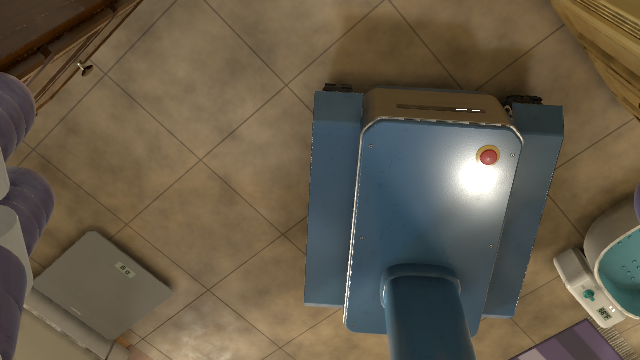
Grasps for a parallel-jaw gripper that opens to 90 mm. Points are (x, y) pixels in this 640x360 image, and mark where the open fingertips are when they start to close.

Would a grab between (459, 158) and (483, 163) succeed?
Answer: No

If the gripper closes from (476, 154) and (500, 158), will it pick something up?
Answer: Yes

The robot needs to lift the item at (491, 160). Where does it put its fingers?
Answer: [[470, 159], [506, 152]]

